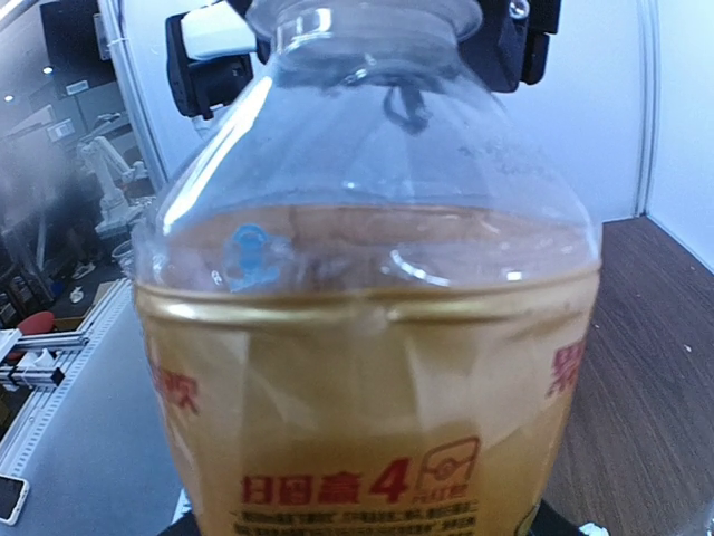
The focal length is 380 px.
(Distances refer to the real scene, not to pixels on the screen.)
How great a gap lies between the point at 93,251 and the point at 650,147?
3.63 m

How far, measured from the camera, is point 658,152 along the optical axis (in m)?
0.60

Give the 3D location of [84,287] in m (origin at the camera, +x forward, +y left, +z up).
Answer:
(2.581, 2.332, -0.181)

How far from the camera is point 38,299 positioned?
221.2 centimetres

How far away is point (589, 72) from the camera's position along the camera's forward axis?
1.853ft

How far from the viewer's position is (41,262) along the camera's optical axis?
2.35m

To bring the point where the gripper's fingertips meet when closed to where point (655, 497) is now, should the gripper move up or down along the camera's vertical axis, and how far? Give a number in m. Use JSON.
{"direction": "down", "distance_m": 0.169}

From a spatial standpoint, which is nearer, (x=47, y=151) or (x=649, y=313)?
(x=649, y=313)

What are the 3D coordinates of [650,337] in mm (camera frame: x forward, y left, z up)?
(405, -391, -97)

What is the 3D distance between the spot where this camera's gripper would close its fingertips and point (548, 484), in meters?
0.31

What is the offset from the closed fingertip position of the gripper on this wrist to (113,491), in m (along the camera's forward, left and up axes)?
(0.257, 0.319, -0.232)

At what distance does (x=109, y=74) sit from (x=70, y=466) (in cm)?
75.5

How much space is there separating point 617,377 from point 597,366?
1.23 inches

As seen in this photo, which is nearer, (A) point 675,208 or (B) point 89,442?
(B) point 89,442

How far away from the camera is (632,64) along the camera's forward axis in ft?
1.79

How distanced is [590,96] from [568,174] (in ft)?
0.55

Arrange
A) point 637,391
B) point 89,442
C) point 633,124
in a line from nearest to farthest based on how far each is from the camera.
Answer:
point 637,391
point 89,442
point 633,124

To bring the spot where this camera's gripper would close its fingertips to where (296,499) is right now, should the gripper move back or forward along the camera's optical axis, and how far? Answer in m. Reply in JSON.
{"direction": "back", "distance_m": 0.042}

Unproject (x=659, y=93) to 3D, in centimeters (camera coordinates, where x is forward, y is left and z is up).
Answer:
(54.1, -59.7, 34.6)

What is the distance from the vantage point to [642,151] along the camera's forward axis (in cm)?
63.3

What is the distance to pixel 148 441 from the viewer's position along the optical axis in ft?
1.37

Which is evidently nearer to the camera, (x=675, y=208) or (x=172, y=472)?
(x=172, y=472)

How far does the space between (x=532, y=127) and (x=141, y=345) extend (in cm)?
83.2

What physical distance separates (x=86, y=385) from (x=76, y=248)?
2915 millimetres

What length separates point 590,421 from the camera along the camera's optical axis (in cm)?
33.9

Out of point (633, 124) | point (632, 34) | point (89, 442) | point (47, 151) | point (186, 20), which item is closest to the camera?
point (186, 20)

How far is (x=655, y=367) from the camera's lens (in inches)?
14.34
